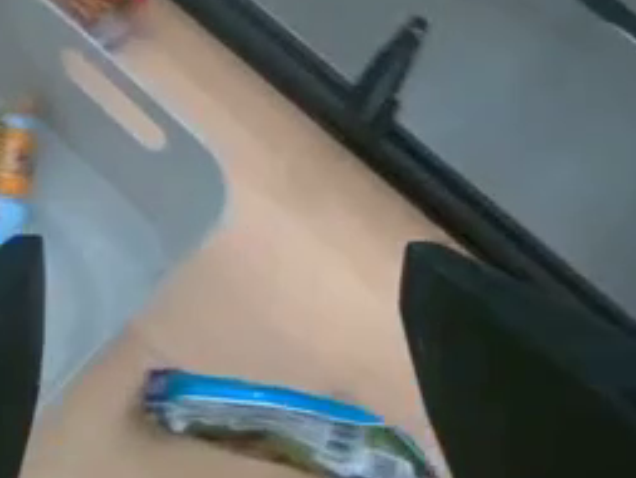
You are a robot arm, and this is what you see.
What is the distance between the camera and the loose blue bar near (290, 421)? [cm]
34.7 cm
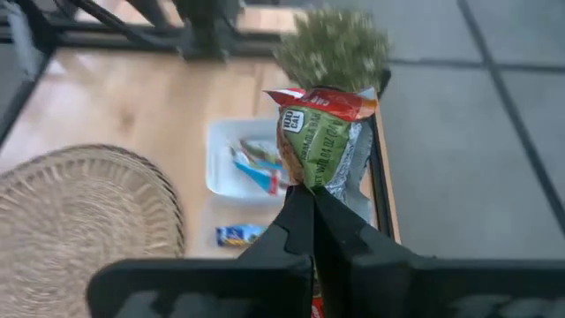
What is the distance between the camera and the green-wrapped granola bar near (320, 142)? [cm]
10.6 cm
